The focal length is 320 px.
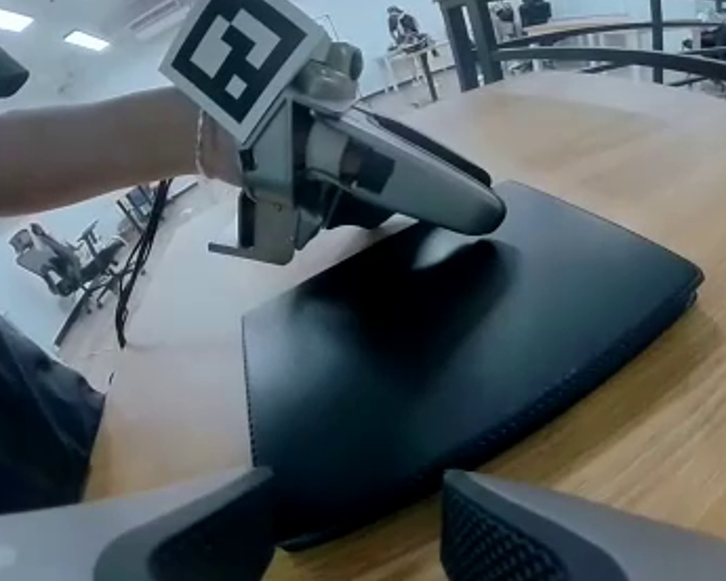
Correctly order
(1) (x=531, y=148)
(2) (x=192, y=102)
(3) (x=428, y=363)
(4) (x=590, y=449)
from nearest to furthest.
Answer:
(4) (x=590, y=449), (3) (x=428, y=363), (2) (x=192, y=102), (1) (x=531, y=148)

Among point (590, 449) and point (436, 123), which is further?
point (436, 123)

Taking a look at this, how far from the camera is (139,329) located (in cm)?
30.7

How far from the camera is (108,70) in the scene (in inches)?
154.73

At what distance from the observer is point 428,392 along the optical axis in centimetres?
12.3

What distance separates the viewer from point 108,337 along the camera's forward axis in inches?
101.60

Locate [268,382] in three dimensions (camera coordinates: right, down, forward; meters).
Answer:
(-0.050, 0.048, 0.159)

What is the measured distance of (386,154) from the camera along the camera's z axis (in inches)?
6.08

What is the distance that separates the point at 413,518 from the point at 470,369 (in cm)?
6.3

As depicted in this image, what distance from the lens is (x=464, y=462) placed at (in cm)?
10.1

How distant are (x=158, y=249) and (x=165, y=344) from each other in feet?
13.739

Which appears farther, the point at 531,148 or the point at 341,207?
the point at 531,148

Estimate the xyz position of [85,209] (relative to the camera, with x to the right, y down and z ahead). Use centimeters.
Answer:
(-433.6, -135.2, 400.6)

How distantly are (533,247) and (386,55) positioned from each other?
20.425 ft

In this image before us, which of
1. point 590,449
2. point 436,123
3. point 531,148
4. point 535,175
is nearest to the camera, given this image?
point 590,449

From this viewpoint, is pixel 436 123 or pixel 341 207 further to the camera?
pixel 436 123

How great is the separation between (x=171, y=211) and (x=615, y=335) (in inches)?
241.71

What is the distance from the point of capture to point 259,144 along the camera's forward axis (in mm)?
152

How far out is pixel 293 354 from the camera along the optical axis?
0.553 ft

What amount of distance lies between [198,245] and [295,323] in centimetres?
32.1

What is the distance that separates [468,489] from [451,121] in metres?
0.492

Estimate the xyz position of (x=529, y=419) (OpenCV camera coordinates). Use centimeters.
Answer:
(6.1, 4.7, 10.3)

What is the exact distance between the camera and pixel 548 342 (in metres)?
0.118
